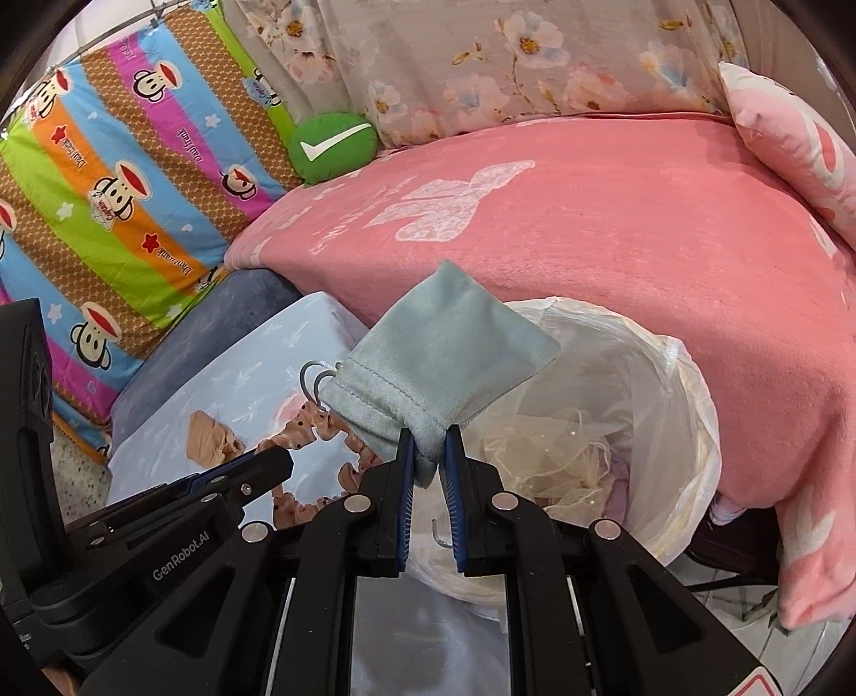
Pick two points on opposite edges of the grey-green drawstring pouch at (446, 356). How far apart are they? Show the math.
Actual size ≈ 8.8 cm
Edge pixels: (362, 441), (501, 302)
Size in pixels = √((501 − 362)² + (441 − 302)²) = 197 px
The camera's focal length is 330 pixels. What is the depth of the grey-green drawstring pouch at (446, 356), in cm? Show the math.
Depth = focal length × actual size / size in pixels = 330 × 8.8 / 197 = 14.7 cm
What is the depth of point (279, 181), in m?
1.052
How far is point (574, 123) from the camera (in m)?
0.567
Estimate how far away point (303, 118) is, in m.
1.008
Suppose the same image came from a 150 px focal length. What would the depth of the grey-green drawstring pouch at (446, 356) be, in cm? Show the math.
Depth = focal length × actual size / size in pixels = 150 × 8.8 / 197 = 6.7 cm
